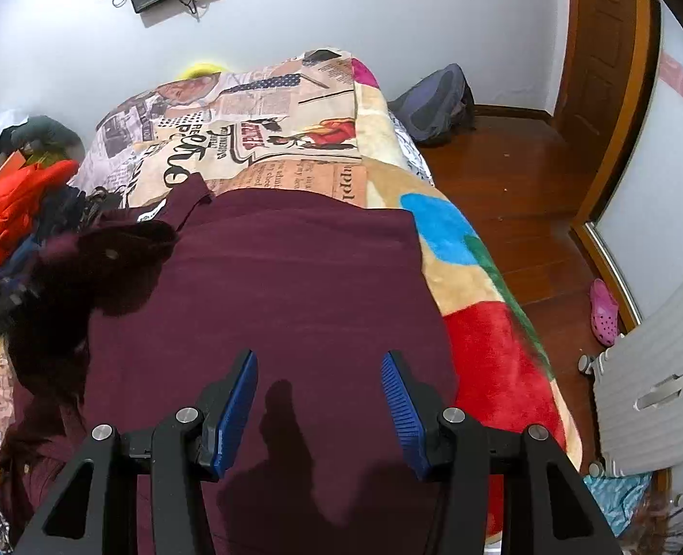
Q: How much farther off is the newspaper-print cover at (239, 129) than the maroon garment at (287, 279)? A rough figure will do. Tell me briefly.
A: Roughly 30 cm farther from the camera.
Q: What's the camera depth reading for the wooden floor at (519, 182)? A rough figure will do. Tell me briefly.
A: Its depth is about 111 cm.
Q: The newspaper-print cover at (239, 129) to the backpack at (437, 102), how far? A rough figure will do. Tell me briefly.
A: About 103 cm, straight-line.
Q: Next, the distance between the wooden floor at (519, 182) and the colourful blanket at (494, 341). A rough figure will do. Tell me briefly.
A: Somewhere around 125 cm.
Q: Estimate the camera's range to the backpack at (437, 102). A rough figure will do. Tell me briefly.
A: Close to 114 cm.
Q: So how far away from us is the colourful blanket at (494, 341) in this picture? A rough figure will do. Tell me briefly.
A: 19 cm or so.
